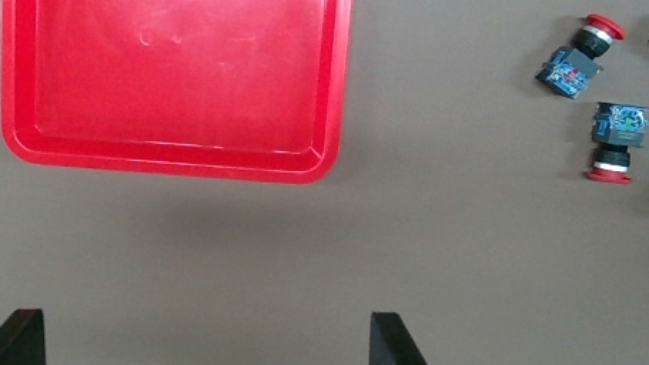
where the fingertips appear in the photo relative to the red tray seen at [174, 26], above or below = below
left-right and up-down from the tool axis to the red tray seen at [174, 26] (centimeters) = left 5.9 / up 11.6
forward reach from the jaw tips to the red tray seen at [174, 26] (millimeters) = 397
